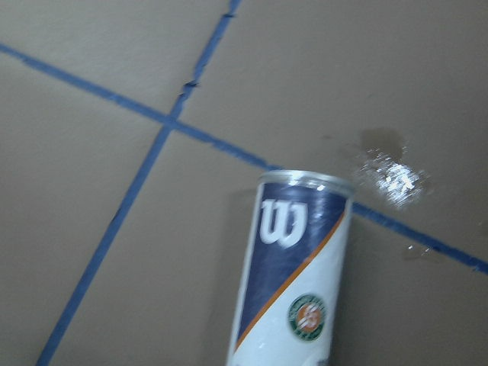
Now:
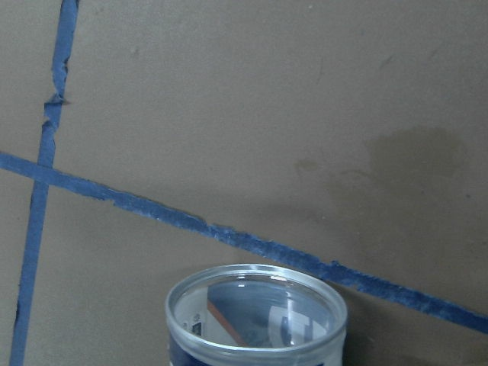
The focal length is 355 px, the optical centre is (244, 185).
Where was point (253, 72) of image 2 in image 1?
[305, 89]
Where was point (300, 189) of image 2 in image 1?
[323, 150]
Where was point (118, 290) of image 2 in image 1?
[201, 200]
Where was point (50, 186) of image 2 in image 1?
[172, 130]
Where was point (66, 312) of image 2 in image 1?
[159, 212]
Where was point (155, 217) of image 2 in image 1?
[236, 156]
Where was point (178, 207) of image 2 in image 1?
[252, 152]
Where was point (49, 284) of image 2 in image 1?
[152, 192]
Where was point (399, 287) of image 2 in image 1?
[372, 209]
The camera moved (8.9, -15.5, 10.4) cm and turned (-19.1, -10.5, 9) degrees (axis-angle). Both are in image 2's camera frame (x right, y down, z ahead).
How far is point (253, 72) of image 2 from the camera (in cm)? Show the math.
Same point in image 1: (305, 89)
Lens distortion: small
With the camera's turn undone = (305, 89) rotated by (19.1, 10.5, -9) degrees = (362, -83)
Shift in y = -83 - 72 = -155 px
Pixels from centre = -83 - 185 = -268 px
Depth = (focal length × move down - pixels from centre × move ahead) / shift = (355 × (-15.5) - (-268) × 10.4) / (-155) = (-5502.5 - (-2787.2)) / (-155) = -2715.3 / (-155) = 17.5 cm
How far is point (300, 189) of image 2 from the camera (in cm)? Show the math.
Same point in image 1: (323, 150)
Lens distortion: small
With the camera's turn undone = (323, 150) rotated by (19.1, 10.5, -9) degrees = (390, -5)
Shift in y = -5 - 189 = -194 px
Pixels from centre = -5 - 185 = -190 px
Depth = (focal length × move down - pixels from centre × move ahead) / shift = (355 × (-15.5) - (-190) × 10.4) / (-194) = (-5502.5 - (-1976)) / (-194) = -3526.5 / (-194) = 18.2 cm
